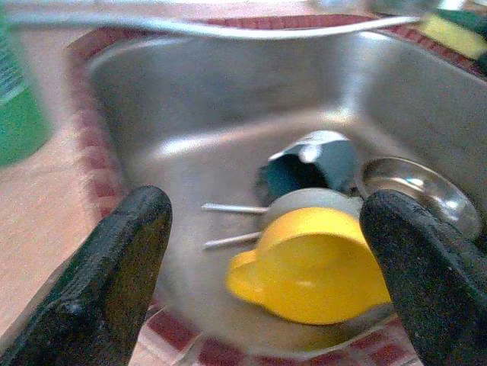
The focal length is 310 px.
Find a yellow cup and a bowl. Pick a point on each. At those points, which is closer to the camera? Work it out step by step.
Yellow cup: pixel (312, 271), depth ≈ 23.1 cm
Bowl: pixel (408, 177), depth ≈ 40.2 cm
Compare the depths: 23.1 < 40.2
Closer: yellow cup
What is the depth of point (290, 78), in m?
0.410
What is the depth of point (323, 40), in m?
0.389
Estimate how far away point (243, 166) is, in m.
0.392
